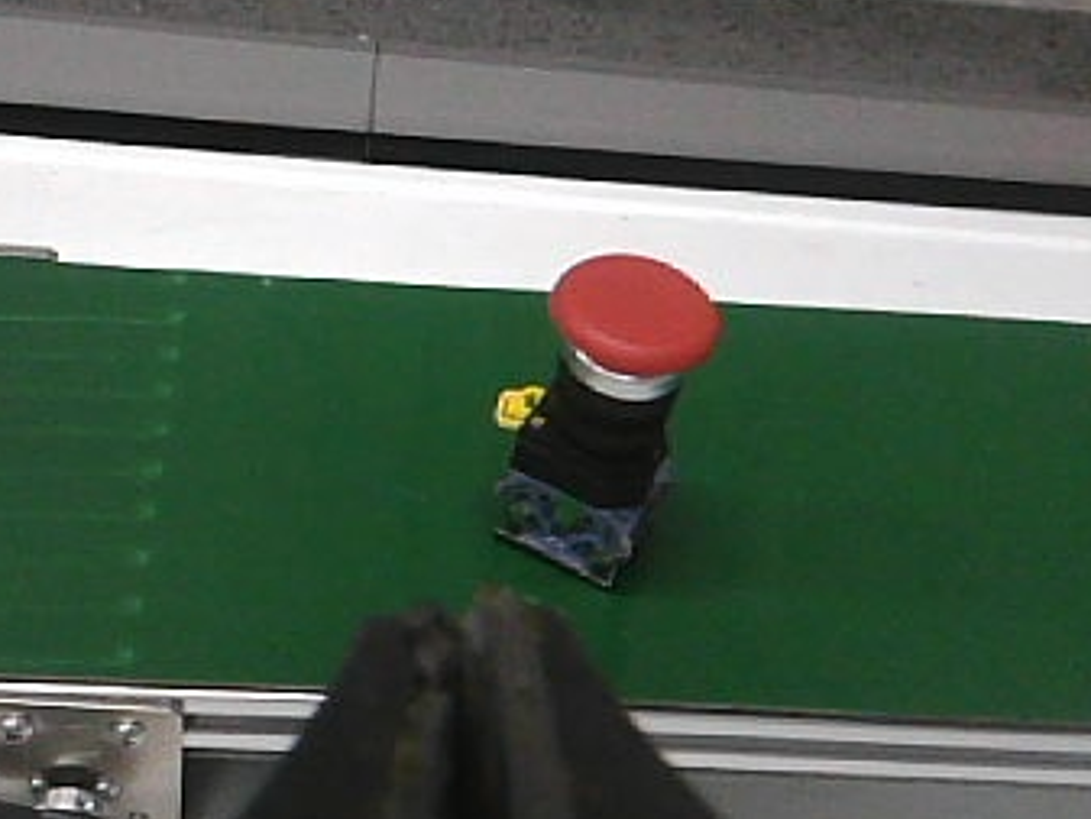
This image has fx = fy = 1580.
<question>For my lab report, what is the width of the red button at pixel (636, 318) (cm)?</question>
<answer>Probably around 3.7 cm.</answer>
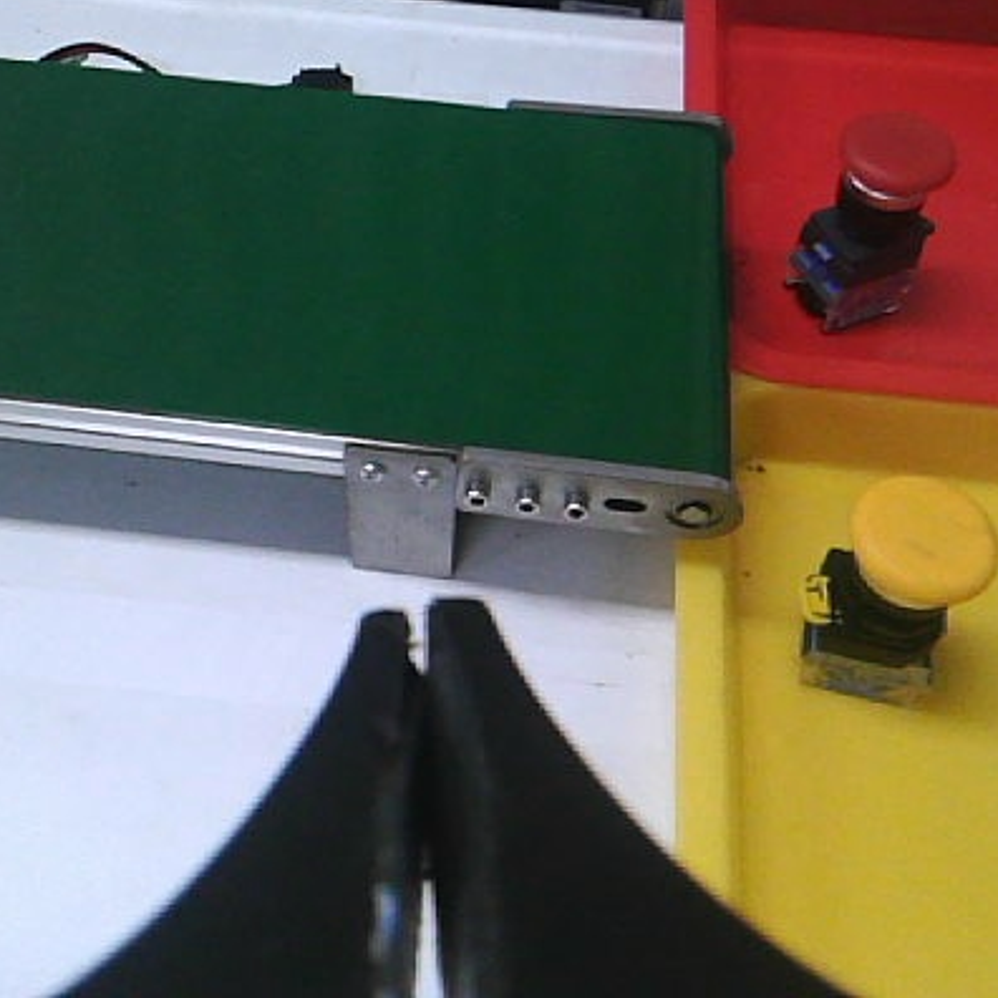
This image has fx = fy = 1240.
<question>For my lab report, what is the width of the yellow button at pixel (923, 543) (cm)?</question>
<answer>Probably around 3.6 cm.</answer>
